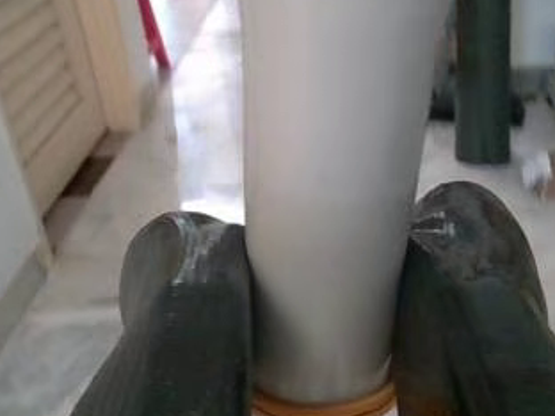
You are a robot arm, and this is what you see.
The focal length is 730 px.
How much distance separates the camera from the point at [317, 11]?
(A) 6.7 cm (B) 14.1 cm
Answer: A
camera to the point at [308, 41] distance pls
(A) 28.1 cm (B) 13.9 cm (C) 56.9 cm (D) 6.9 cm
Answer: D
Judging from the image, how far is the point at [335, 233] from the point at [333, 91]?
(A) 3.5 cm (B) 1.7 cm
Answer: B
